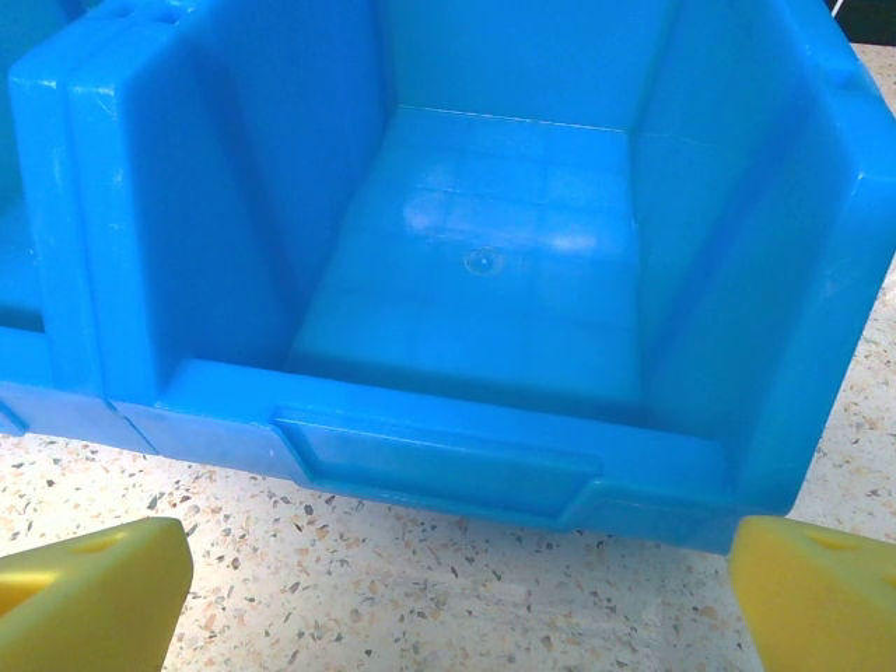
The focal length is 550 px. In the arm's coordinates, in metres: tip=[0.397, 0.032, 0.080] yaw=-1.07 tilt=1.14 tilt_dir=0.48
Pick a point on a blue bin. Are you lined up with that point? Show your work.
Blue bin: at (536, 262)
Going straight down, the gripper lands at: (448, 633)
Error right in the picture ≈ 0.036 m
Error up in the picture ≈ 0.137 m
Picture right, in the arm's axes = (cos(yaw), sin(yaw)) = (cos(-1.07), sin(-1.07)) = (0.480, -0.877)
Picture up, in the arm's axes = (-sin(yaw), cos(yaw)) = (0.877, 0.480)
Move = error right × picture right + error up × picture up = 0.036 × (0.480, -0.877) + 0.137 × (0.877, 0.480) = (0.137, 0.034) m
Goal = tip + move = (0.397, 0.032) + (0.137, 0.034) = (0.534, 0.066) m
Length of the move = √(0.137² + 0.034²) = 0.141 m
Lined up (within 0.02 m)? 0.141 ≥ 0.02, so no
